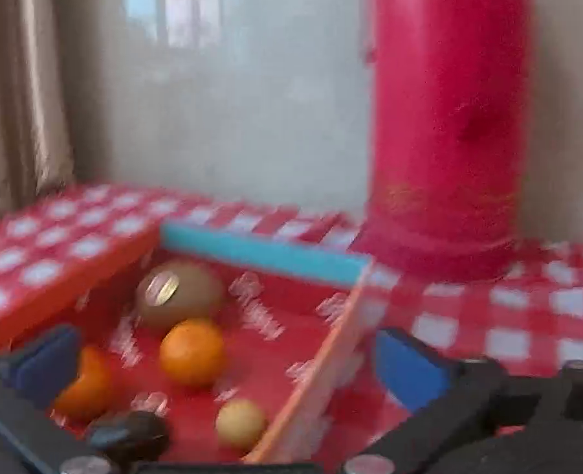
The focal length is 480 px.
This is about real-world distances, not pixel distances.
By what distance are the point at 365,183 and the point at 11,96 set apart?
1.702 feet

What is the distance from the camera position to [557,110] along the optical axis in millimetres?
450

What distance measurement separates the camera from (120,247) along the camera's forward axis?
330 mm

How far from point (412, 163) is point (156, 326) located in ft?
0.770

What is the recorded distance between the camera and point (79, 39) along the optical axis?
25.33 inches

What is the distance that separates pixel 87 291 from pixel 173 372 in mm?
89

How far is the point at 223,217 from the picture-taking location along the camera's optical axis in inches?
21.19

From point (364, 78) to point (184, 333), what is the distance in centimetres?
36.9

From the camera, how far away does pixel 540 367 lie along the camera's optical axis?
0.292m

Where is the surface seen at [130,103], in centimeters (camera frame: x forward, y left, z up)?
(65.0, 23.0, 19.2)

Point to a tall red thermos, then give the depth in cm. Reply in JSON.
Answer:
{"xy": [449, 69], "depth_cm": 33.4}

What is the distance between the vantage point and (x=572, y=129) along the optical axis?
0.449 meters

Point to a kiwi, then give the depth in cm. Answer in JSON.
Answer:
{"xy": [178, 296], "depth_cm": 30.7}

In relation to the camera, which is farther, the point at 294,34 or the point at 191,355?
the point at 294,34

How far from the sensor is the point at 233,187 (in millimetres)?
632

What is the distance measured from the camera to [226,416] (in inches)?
9.07

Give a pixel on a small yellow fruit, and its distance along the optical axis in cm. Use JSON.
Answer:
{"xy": [240, 422], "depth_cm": 22.8}

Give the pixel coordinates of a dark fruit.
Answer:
(129,433)

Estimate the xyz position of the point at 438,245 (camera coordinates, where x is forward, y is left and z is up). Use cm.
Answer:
(39.1, -12.3, -0.8)

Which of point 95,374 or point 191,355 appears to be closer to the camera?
point 95,374

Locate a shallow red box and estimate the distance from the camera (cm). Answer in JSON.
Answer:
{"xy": [261, 248], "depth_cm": 34.6}
